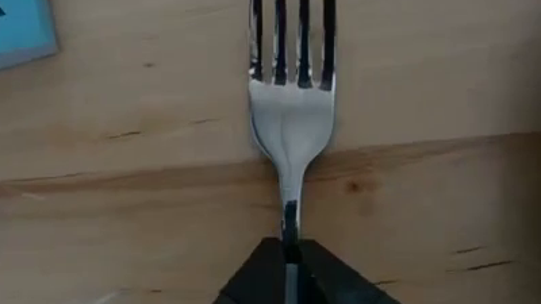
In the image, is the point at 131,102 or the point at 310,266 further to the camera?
the point at 131,102

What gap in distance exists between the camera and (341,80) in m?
0.10

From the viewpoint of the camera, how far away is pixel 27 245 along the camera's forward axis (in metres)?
0.11

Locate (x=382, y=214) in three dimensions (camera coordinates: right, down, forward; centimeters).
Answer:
(2.5, 1.4, 10.1)

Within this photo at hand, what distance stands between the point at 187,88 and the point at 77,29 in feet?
0.10

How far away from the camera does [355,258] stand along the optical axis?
0.10 metres

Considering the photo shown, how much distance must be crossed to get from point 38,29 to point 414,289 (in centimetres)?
10.7

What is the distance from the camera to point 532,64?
10.1 cm

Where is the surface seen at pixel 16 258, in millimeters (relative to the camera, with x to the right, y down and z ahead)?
(-64, 27, 106)

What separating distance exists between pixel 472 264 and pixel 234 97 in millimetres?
66

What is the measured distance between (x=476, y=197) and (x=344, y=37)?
4.7cm

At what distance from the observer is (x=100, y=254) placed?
105mm

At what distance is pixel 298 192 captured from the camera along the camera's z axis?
0.10 meters

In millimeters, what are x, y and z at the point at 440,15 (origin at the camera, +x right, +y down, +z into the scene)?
(38, -31, 103)

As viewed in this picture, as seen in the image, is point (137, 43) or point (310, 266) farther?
point (137, 43)

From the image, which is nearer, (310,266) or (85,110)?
(310,266)

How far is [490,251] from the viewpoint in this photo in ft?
0.32

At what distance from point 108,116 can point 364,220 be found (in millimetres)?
66

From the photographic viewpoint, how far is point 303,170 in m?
0.10

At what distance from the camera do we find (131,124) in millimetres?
106

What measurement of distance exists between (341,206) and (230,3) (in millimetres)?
54
